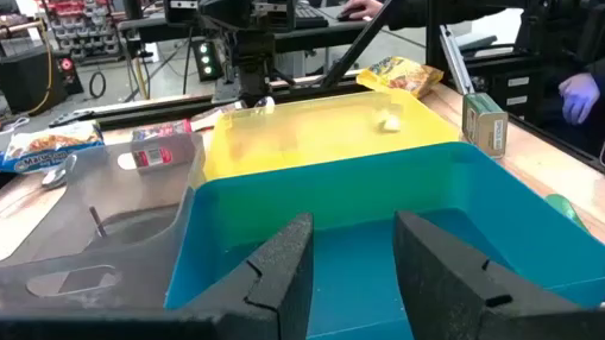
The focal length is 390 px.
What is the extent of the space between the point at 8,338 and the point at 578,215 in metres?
0.412

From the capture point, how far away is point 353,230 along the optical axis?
0.369 m

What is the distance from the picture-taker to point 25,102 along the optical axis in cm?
365.7

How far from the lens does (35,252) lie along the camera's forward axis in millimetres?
321

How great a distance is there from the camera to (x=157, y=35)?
115.5 centimetres

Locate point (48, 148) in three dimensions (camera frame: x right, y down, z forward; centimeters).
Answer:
(-35.7, -3.1, 55.1)

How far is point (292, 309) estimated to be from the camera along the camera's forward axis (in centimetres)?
7.4

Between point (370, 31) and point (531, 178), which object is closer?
point (531, 178)

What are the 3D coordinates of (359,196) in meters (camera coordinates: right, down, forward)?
(0.055, 0.025, 0.366)

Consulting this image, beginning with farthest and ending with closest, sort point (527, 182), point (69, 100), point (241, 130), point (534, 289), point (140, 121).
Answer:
point (69, 100), point (140, 121), point (241, 130), point (527, 182), point (534, 289)

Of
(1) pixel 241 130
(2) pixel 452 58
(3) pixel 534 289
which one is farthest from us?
(2) pixel 452 58

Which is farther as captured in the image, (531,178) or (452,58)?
(452,58)

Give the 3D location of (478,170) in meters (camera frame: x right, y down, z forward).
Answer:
(0.157, 0.001, 0.336)

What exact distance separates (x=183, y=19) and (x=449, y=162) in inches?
16.84

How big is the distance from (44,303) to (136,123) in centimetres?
52.9

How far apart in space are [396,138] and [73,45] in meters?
4.821

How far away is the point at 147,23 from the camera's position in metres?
1.139

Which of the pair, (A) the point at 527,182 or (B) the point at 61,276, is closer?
(B) the point at 61,276

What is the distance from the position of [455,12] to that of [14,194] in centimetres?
80.2

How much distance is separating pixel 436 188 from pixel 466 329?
0.327 meters

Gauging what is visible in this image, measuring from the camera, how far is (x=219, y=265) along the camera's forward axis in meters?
0.346

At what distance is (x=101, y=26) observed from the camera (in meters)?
4.354

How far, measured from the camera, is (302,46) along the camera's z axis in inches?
44.90
